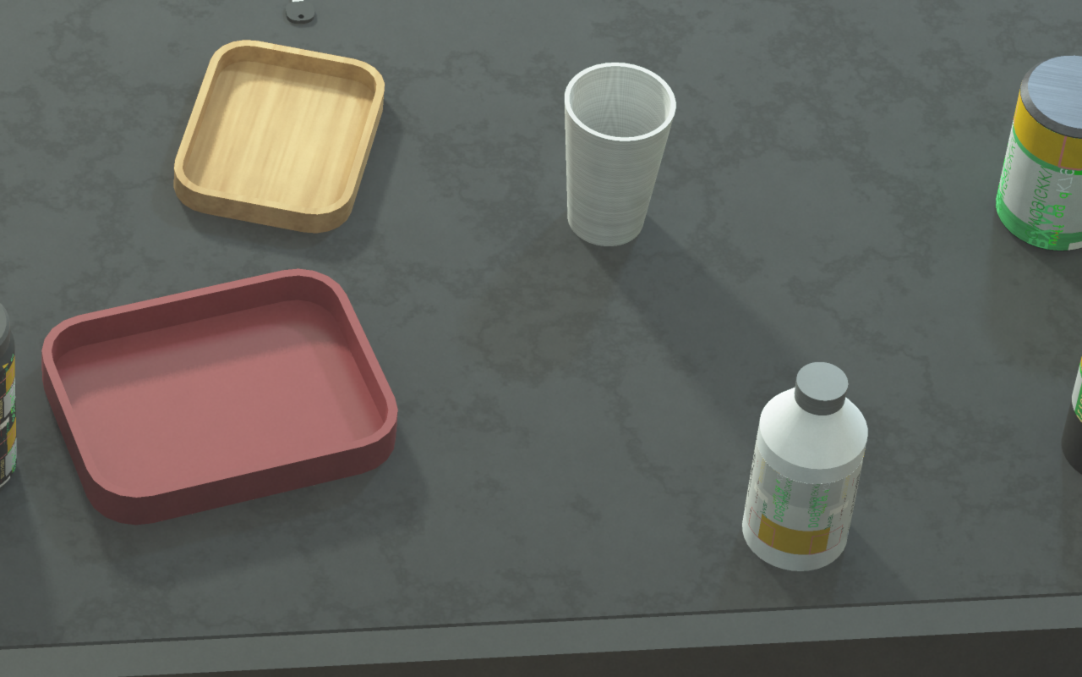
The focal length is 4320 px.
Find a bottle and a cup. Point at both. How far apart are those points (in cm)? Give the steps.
Bottle: pixel (806, 472), depth ≈ 250.9 cm
Cup: pixel (614, 149), depth ≈ 266.7 cm
Difference in the image plane ≈ 22.3 cm
Depth difference = 266.7 − 250.9 = 15.8 cm
Straight-line distance = √(difference in the image plane² + depth difference²) = √(22.3² + 15.8²) = 27.3 cm
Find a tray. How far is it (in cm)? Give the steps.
Location: (218, 396)
Opposite edges: (61, 432), (375, 357)
Size in pixels = √((375 − 61)² + (432 − 357)²) = 323 px
True size ≈ 19.7 cm
Depth = focal length × true size ÷ size in pixels = 4320 × 19.7 ÷ 323 = 263.5 cm
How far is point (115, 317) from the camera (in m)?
2.64
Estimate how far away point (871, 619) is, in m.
2.12
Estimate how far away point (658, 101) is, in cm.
270.6
